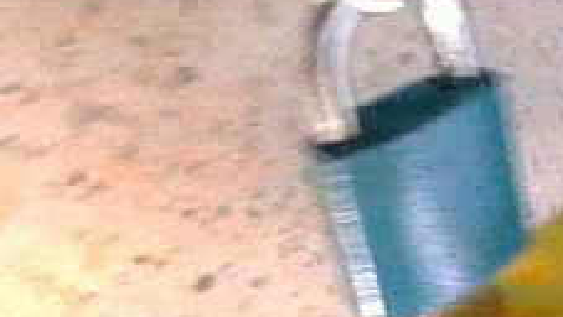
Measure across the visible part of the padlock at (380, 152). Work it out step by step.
Real span ~ 2.5 cm
Edge pixels: (309, 168), (508, 124)
Span in pixels = sqrt((508 - 309)**2 + (168 - 124)**2) = 204 px
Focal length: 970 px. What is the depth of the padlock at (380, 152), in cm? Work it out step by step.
Distance from the camera = focal length * real span / span in pixels = 970 * 2.5 / 204 = 11.9 cm
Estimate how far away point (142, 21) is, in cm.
14.3
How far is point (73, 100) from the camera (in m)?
0.133
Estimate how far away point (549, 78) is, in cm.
28.7
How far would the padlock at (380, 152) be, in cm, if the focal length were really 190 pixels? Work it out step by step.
Distance from the camera = focal length * real span / span in pixels = 190 * 2.5 / 204 = 2.3 cm
